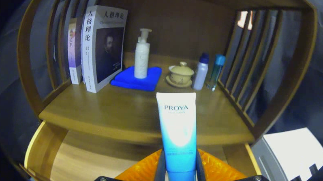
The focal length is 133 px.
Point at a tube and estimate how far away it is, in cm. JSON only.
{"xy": [177, 134], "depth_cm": 12.4}
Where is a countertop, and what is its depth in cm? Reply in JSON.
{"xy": [111, 114], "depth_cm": 26.0}
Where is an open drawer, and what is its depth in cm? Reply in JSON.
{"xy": [79, 158], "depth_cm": 22.8}
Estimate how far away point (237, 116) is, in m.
0.333
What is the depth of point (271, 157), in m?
0.355
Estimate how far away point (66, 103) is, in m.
0.245
